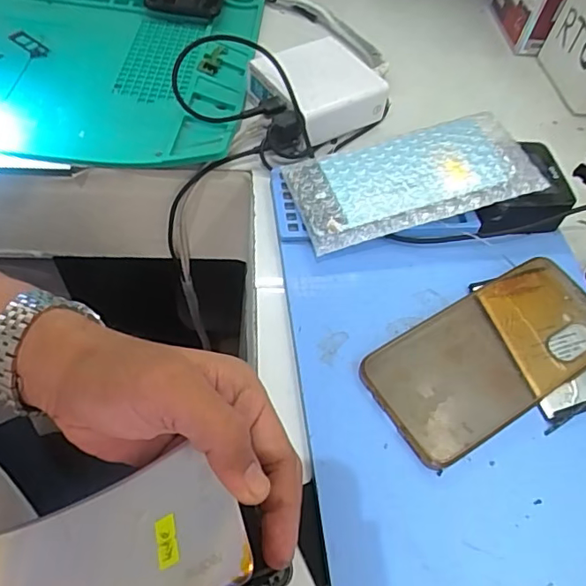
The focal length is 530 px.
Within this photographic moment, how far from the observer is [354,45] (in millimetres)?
513

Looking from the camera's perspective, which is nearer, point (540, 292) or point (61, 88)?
point (540, 292)

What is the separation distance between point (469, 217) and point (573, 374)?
130 millimetres

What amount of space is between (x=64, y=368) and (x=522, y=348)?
0.892 feet

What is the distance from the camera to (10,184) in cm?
42.3

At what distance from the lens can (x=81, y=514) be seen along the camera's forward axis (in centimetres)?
27.0

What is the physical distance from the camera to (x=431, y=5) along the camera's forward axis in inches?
24.25

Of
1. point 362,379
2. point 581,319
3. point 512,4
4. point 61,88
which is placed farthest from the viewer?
point 512,4

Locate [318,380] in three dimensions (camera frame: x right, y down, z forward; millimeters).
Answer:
(15, 53, 323)

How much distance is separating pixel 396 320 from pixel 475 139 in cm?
15.7

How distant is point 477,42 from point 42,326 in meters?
0.539

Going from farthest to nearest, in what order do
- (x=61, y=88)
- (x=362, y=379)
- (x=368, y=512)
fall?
(x=61, y=88) → (x=362, y=379) → (x=368, y=512)

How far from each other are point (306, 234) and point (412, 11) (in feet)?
1.297

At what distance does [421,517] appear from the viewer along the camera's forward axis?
11.23 inches

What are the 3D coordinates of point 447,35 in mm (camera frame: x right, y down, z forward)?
(172, -288, 595)

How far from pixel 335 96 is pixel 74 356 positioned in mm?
293

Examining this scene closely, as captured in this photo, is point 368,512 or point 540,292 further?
point 540,292

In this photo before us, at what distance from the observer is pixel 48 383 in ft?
0.835

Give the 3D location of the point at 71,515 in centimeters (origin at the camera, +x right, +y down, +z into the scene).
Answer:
(-11.3, 11.3, 27.0)

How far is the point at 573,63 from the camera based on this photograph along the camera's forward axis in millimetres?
507

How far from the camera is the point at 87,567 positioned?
10.06 inches

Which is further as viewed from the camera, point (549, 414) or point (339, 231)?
point (339, 231)

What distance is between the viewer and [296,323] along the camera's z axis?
34.4 centimetres
